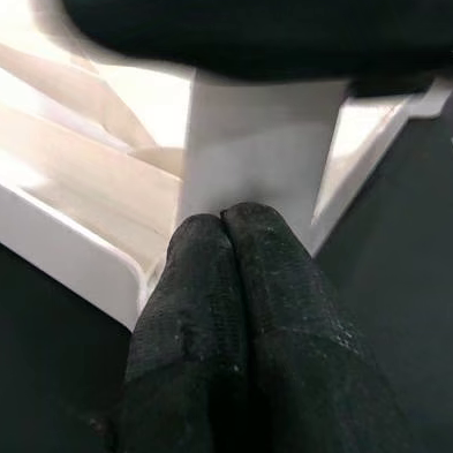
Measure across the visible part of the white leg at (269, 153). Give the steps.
Actual span ≈ 3.4 cm
Opposite edges: (188, 137), (325, 164)
Span in the image = sqrt((325 - 188)^2 + (164 - 137)^2) = 140 px
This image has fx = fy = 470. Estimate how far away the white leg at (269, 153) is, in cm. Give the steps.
Distance from the camera = focal length * actual span / span in the image = 470 * 3.4 / 140 = 11.4 cm
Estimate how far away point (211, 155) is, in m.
0.110
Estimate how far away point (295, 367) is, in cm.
5.5
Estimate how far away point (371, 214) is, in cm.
26.9
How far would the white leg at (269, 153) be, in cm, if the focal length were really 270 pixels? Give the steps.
Distance from the camera = focal length * actual span / span in the image = 270 * 3.4 / 140 = 6.6 cm
